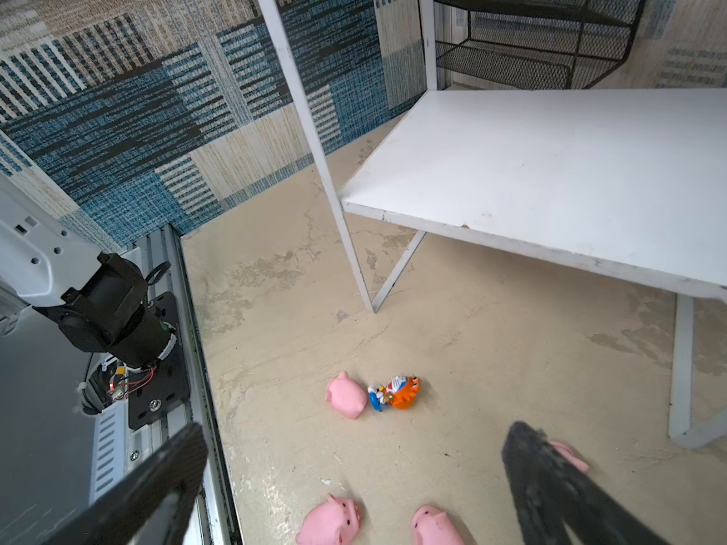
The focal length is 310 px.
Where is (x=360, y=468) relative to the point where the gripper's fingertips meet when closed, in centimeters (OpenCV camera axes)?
(0.0, 11.8, 18.8)

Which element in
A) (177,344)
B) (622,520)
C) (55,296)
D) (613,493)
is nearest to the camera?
(622,520)

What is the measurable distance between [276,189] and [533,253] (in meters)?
0.55

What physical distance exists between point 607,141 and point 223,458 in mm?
438

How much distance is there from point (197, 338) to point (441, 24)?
0.79m

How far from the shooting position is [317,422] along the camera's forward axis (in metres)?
0.32

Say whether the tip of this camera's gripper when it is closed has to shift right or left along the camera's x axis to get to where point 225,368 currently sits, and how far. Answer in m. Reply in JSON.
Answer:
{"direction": "left", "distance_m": 0.171}

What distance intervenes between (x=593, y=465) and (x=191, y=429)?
0.978 feet

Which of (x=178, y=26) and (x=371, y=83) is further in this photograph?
(x=371, y=83)

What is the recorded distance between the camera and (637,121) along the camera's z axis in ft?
0.78

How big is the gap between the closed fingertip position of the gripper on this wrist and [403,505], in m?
0.21

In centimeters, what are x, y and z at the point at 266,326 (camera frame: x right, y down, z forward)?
(-13.1, 6.8, 41.1)

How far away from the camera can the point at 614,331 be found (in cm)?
30.7

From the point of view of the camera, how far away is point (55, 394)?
0.41m

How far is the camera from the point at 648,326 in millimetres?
303

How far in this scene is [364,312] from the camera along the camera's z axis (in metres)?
0.39

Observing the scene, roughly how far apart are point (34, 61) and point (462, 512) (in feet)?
2.47

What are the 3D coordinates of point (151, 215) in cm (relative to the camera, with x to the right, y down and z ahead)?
(-43.8, -11.0, 62.3)

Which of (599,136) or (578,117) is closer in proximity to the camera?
(599,136)

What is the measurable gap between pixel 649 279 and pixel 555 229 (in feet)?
0.17

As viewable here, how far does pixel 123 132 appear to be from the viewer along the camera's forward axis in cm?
52.9

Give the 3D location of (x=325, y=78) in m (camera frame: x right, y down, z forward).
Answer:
(-0.084, -0.389, 0.653)

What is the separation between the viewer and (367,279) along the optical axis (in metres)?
0.42

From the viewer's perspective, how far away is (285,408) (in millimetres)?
335

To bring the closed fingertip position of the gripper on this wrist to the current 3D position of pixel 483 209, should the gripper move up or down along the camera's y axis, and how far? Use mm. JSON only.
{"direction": "up", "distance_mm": 91}

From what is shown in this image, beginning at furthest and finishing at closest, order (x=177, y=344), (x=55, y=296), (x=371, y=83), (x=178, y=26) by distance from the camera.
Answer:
(x=371, y=83), (x=178, y=26), (x=177, y=344), (x=55, y=296)

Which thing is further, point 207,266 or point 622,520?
point 207,266
